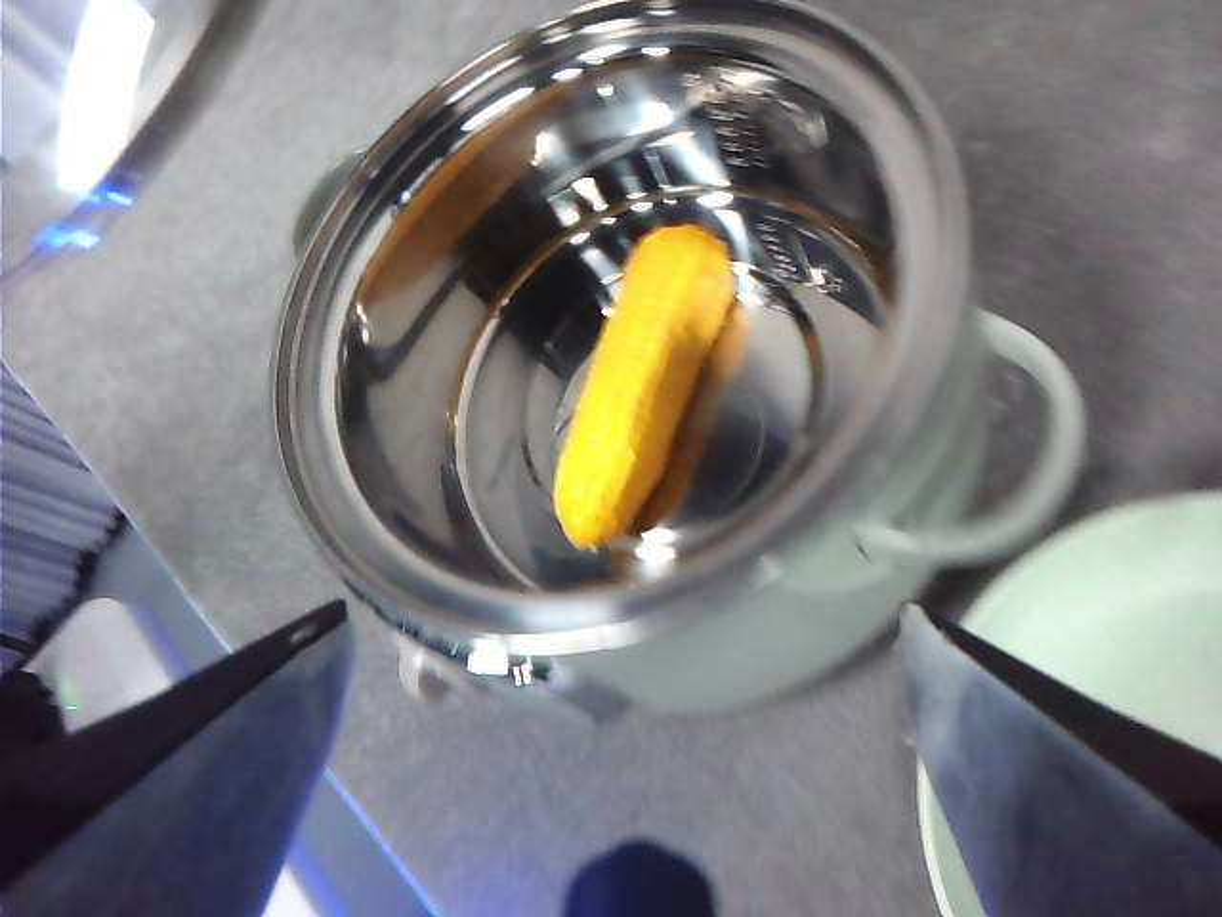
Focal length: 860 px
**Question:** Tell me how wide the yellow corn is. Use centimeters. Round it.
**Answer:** about 4 cm

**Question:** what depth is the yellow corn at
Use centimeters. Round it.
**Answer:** about 31 cm

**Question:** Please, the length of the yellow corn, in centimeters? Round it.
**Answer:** about 13 cm

